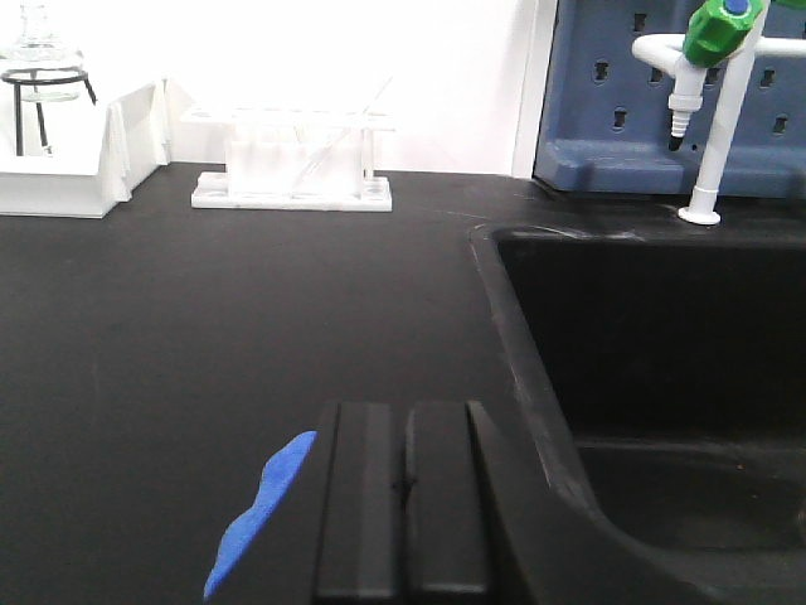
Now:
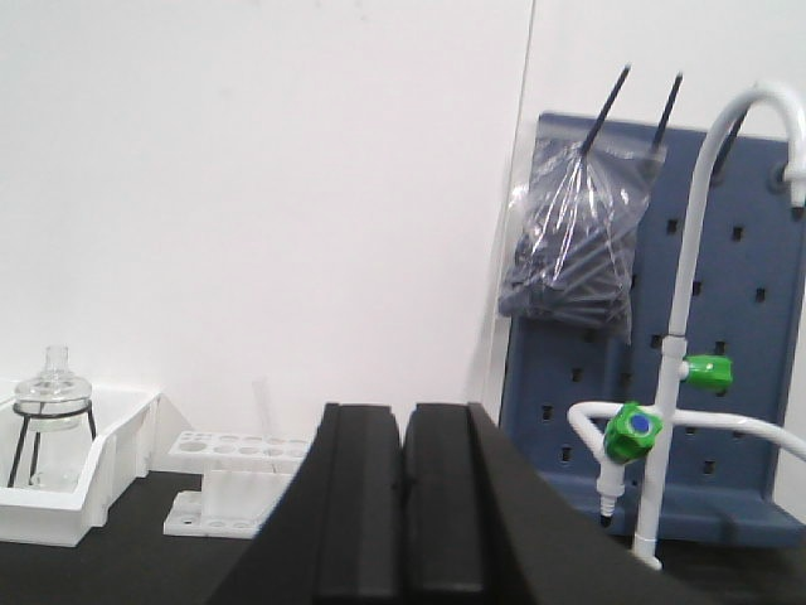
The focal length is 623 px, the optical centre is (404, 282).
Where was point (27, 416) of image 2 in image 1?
[17, 83]
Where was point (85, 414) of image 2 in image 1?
[81, 82]
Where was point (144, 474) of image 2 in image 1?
[165, 162]
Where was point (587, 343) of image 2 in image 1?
out of view
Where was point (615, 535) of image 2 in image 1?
[670, 194]
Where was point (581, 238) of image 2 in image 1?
out of view
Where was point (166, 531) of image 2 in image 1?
[195, 204]
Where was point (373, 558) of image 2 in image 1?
on the gripper
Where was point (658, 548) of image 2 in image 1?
[717, 204]
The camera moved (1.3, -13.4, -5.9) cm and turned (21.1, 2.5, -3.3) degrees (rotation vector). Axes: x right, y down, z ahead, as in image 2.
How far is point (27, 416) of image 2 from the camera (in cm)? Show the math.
Same point in image 1: (17, 83)
Lens distortion: small
With the camera's turn undone = (17, 83) rotated by (-21.1, -2.5, 3.3) degrees = (5, 295)
Parallax in y = 295 - 416 = -121 px
Pixels from centre = 295 - 282 = 13 px
Depth = (focal length · move down - pixels from centre · move ahead) / parallax = (623 · (-13.4) - 13 · (-5.9)) / (-121) = (-8348.2 - (-76.7)) / (-121) = -8271.5 / (-121) = 68.4 cm
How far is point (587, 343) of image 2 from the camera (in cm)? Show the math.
Same point in image 1: out of view, so can't triangulate
Depth by eye ≈ 87.3 cm
